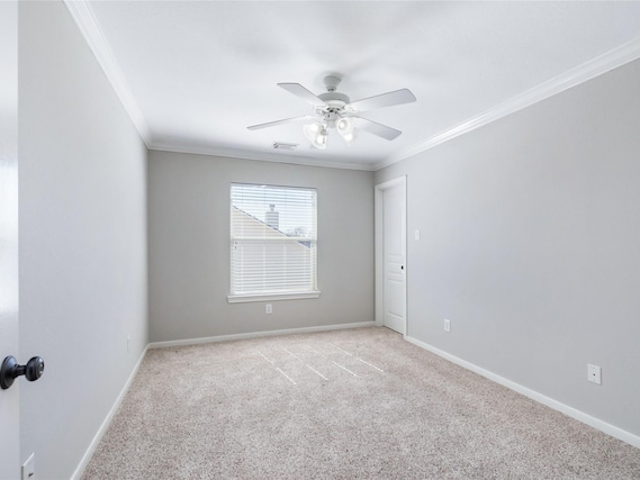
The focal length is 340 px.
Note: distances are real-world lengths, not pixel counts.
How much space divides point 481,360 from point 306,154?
3059mm

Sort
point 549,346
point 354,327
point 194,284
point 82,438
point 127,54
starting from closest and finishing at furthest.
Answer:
point 82,438
point 127,54
point 549,346
point 194,284
point 354,327

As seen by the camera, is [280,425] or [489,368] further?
[489,368]

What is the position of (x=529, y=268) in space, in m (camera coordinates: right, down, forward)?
(1.66, 0.22, 2.72)

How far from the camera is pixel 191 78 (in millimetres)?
2436

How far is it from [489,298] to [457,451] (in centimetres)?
149

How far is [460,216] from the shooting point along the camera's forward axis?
342 cm

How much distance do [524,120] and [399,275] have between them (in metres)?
2.39

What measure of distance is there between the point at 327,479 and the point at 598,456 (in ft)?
5.08

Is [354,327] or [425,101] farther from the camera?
[354,327]

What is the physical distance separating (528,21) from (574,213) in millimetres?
1303

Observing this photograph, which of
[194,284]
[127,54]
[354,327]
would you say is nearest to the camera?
[127,54]

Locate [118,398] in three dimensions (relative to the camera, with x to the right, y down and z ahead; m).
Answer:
(-1.49, 1.17, 2.50)

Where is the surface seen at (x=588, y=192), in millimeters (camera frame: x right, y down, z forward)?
(1808, -318, 2315)

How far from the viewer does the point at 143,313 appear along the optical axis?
11.7 feet

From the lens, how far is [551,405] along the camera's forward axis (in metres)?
2.52

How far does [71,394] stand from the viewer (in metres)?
1.63

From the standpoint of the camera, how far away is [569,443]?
2071 millimetres

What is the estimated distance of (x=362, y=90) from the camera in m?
2.64

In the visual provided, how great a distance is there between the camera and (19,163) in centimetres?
117

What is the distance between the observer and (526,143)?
9.00 feet

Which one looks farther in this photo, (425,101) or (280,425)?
(425,101)

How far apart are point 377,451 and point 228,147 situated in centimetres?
349
